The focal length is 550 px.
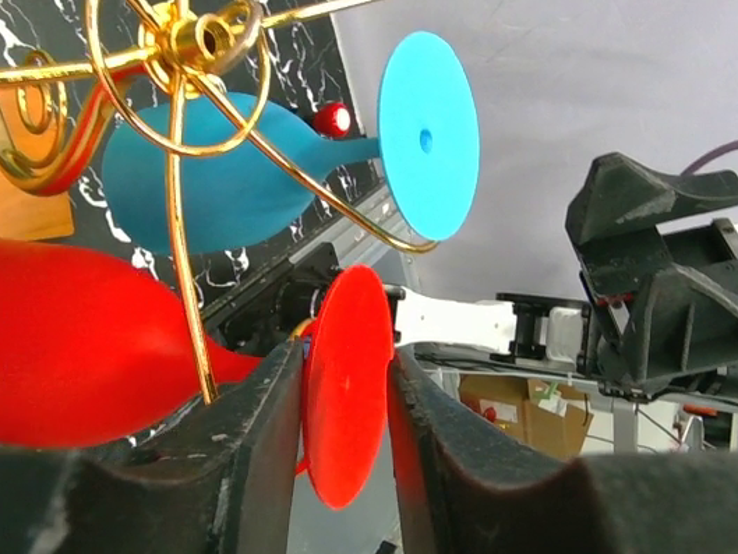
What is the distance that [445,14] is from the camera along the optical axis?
0.658 meters

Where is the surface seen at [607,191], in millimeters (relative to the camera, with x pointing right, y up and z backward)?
(124, 44, -287)

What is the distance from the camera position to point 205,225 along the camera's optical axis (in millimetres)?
252

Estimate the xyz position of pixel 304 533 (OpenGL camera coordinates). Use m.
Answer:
(-0.084, -0.335, -0.705)

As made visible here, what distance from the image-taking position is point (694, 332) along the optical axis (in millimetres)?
280

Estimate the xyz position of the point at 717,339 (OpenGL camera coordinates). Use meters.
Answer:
(0.181, -0.033, -0.287)

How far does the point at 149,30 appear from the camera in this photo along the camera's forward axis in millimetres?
140

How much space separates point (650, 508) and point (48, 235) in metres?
0.447

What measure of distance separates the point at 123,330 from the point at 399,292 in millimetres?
393

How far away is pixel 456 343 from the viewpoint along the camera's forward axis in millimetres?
621

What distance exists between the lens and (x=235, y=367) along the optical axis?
0.565 feet

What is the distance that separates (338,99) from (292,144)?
0.497m

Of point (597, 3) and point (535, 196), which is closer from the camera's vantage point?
point (597, 3)

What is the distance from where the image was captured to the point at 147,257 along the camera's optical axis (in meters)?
0.489

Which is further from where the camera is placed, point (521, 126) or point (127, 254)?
point (521, 126)

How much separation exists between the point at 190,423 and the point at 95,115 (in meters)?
0.125

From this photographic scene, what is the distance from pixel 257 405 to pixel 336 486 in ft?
0.242

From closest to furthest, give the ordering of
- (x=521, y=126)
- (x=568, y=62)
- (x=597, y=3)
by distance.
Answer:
1. (x=597, y=3)
2. (x=568, y=62)
3. (x=521, y=126)

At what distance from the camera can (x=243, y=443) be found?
7.9 cm

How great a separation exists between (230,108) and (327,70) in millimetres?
566

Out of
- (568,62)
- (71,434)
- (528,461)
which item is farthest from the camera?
(568,62)

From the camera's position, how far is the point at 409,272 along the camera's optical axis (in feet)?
2.873
